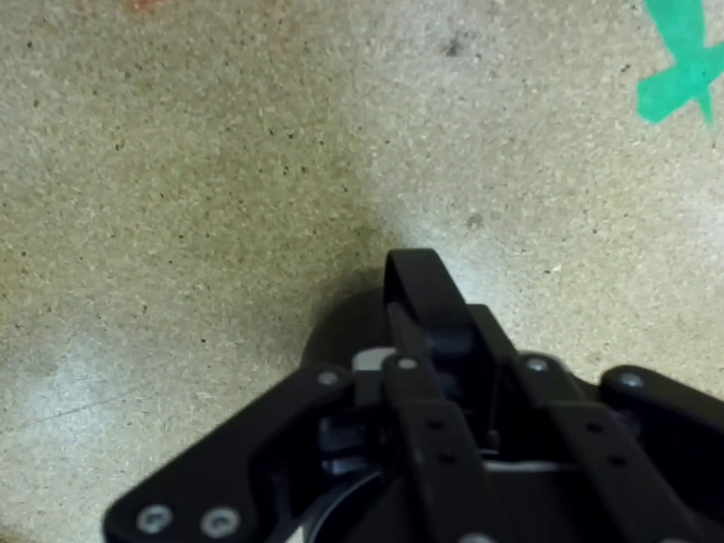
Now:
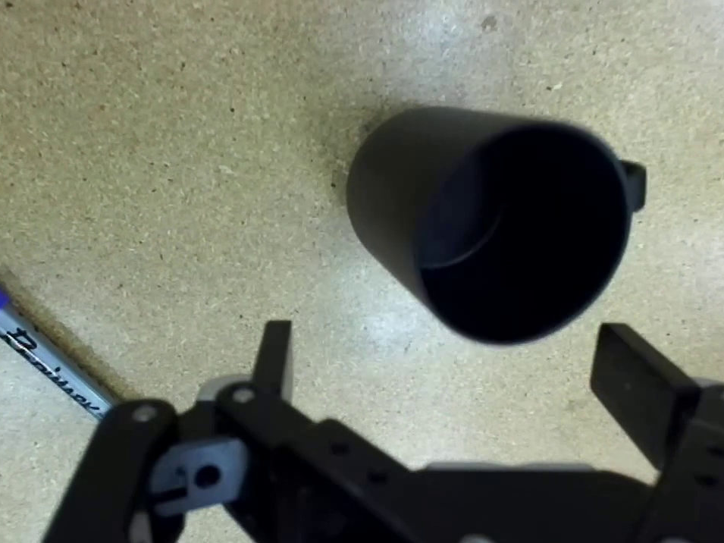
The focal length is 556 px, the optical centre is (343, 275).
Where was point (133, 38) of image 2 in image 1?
[87, 291]
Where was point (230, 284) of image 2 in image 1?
hidden
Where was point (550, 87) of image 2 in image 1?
[549, 270]
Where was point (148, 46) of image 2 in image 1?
[105, 296]
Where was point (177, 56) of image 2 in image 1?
[138, 301]
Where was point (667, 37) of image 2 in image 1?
[676, 205]
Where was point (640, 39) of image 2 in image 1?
[645, 211]
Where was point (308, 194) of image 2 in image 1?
hidden
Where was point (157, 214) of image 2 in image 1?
[136, 444]
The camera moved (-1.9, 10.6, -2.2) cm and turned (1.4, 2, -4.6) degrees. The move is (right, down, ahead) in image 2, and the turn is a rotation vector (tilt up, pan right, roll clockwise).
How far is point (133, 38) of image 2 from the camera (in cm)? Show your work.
Match in image 1: (87, 291)
Lens distortion: small
Without the rotation = (87, 291) rotated by (-1.4, -2, 4.6) degrees = (62, 283)
Parallax in y = 283 − 38 = 245 px
Pixels from centre = 283 − 275 = 8 px
Depth = (focal length × move down − pixels from centre × move ahead) ÷ parallax = (556 × 10.6 − 8 × (-2.2)) ÷ 245 = (5893.6 − (-17.6)) ÷ 245 = 5911.2 ÷ 245 = 24.1 cm
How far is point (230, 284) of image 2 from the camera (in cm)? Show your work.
Match in image 1: hidden, so can't triangulate
Depth by eye ≈ 29.3 cm
